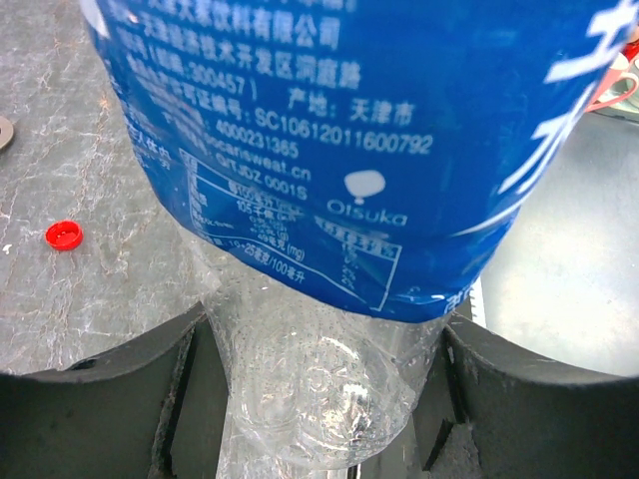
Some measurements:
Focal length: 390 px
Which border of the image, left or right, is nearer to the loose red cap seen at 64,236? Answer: left
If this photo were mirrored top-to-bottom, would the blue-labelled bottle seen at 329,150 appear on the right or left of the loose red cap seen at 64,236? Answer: right
